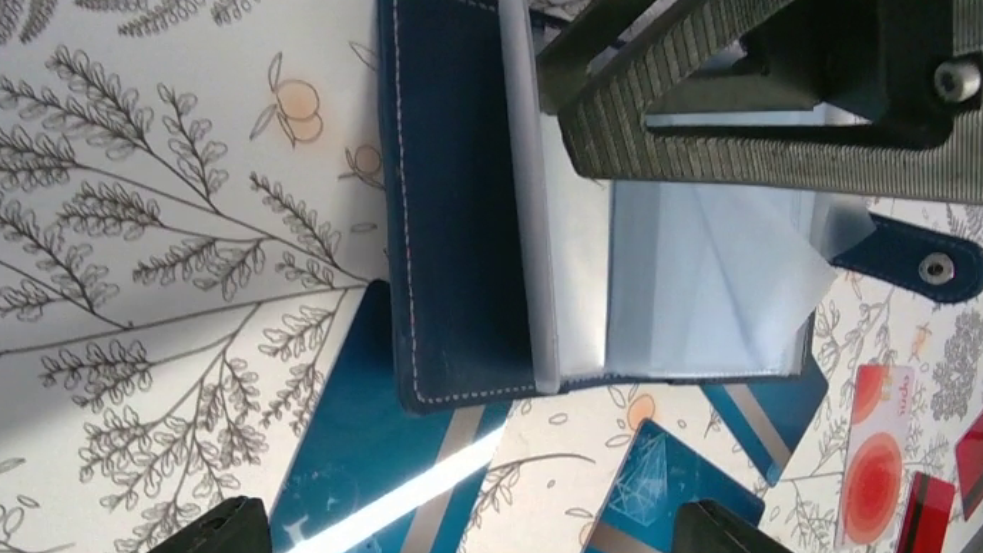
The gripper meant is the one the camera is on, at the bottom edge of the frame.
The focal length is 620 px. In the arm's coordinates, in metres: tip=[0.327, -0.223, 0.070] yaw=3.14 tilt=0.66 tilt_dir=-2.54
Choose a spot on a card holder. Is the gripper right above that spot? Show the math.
Card holder: at (462, 334)
Spot straight below the gripper: (335, 438)
Error right in the picture ≈ 0.027 m
Error up in the picture ≈ 0.024 m
Picture right, in the arm's axes = (cos(yaw), sin(yaw)) = (cos(3.14), sin(3.14)) = (-1.000, 0.002)
Picture up, in the arm's axes = (-sin(yaw), cos(yaw)) = (-0.002, -1.000)
Move = error right × picture right + error up × picture up = 0.027 × (-1.000, 0.002) + 0.024 × (-0.002, -1.000) = (-0.027, -0.024) m
Goal = tip + move = (0.327, -0.223) + (-0.027, -0.024) = (0.300, -0.247) m
Length of the move = √((-0.027)² + (-0.024)²) = 0.036 m
Lined up (within 0.02 m)? 0.036 ≥ 0.02, so no
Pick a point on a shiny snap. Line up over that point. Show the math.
Shiny snap: at (936, 270)
Spot straight below the gripper: (335, 438)
Error right in the picture ≈ 0.125 m
Error up in the picture ≈ 0.038 m
Picture right, in the arm's axes = (cos(yaw), sin(yaw)) = (cos(3.14), sin(3.14)) = (-1.000, 0.002)
Picture up, in the arm's axes = (-sin(yaw), cos(yaw)) = (-0.002, -1.000)
Move = error right × picture right + error up × picture up = 0.125 × (-1.000, 0.002) + 0.038 × (-0.002, -1.000) = (-0.125, -0.038) m
Goal = tip + move = (0.327, -0.223) + (-0.125, -0.038) = (0.202, -0.261) m
Length of the move = √((-0.125)² + (-0.038)²) = 0.131 m
Lined up before the move (within 0.02 m)? 0.131 ≥ 0.02, so no
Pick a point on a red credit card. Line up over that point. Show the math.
Red credit card: at (932, 493)
Spot straight below the gripper: (335, 438)
Error right in the picture ≈ 0.327 m
Error up in the picture ≈ -0.086 m
Picture right, in the arm's axes = (cos(yaw), sin(yaw)) = (cos(3.14), sin(3.14)) = (-1.000, 0.002)
Picture up, in the arm's axes = (-sin(yaw), cos(yaw)) = (-0.002, -1.000)
Move = error right × picture right + error up × picture up = 0.327 × (-1.000, 0.002) + (-0.086) × (-0.002, -1.000) = (-0.327, 0.087) m
Goal = tip + move = (0.327, -0.223) + (-0.327, 0.087) = (0.000, -0.136) m
Length of the move = √((-0.327)² + 0.087²) = 0.338 m
Lined up before the move (within 0.02 m)? 0.338 ≥ 0.02, so no
